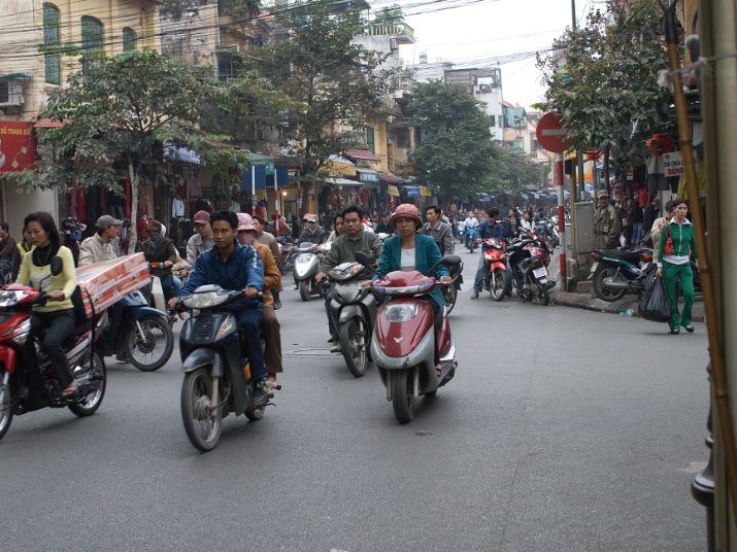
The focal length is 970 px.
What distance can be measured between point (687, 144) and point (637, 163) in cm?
1611

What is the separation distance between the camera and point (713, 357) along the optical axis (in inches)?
94.3

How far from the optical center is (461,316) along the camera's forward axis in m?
15.0

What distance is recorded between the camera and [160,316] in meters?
10.4

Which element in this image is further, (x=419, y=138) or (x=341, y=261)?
(x=419, y=138)

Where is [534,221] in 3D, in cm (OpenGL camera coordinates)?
(737, 240, -4321)

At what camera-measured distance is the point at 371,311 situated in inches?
386

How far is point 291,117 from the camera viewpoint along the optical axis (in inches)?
1391

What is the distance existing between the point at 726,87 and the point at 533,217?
44.7m

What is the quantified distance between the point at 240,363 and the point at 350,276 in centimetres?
329

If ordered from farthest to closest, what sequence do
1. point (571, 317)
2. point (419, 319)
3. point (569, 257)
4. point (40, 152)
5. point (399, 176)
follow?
point (399, 176), point (40, 152), point (569, 257), point (571, 317), point (419, 319)

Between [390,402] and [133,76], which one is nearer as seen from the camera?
[390,402]

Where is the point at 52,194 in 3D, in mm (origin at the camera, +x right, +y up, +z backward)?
(-8046, 2084, -24551)

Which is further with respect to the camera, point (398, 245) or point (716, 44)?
point (398, 245)

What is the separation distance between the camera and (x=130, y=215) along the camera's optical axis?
24.2m

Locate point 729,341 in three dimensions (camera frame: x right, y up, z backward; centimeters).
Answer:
(90, -16, -243)

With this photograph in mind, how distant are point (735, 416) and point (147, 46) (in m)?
28.5

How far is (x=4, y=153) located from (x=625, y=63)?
1416 cm

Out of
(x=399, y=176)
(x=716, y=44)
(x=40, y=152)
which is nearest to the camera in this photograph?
(x=716, y=44)

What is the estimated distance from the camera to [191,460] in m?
6.21

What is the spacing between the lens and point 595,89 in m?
15.6

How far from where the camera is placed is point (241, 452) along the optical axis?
642cm

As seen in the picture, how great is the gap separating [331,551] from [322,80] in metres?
32.9
